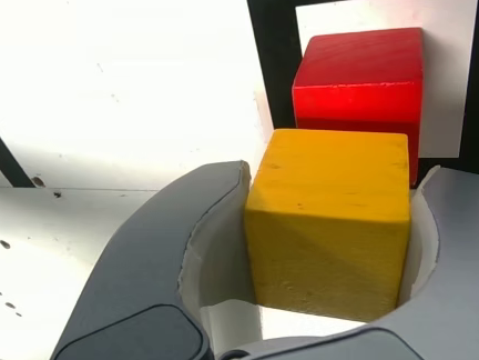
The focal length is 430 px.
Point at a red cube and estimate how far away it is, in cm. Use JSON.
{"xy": [360, 73], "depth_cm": 13.5}
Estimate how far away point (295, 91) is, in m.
0.139
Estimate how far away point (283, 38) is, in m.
0.169
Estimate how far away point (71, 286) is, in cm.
36.7
